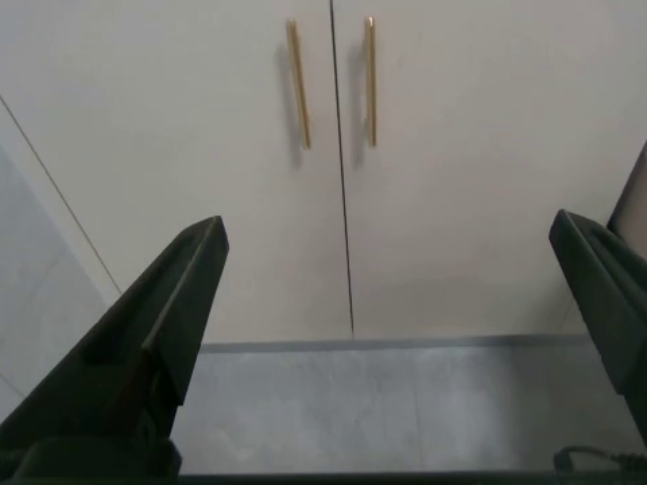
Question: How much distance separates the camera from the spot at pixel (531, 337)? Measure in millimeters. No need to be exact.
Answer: 917

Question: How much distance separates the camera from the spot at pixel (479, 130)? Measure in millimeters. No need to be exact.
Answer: 537

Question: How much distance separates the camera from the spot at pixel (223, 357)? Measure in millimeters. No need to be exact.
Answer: 959

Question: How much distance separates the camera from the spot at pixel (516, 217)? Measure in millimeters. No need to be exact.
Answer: 632

